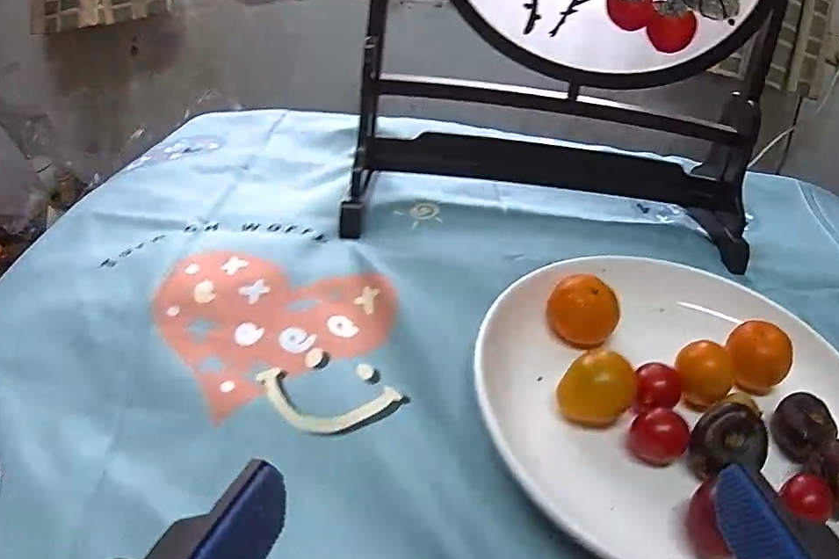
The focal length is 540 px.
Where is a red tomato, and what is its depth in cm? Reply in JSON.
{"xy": [656, 440], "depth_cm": 25.3}
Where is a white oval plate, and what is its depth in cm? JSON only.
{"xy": [622, 507], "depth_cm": 23.8}
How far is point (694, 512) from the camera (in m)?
0.214
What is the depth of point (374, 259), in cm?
36.7
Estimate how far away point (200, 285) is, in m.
0.303
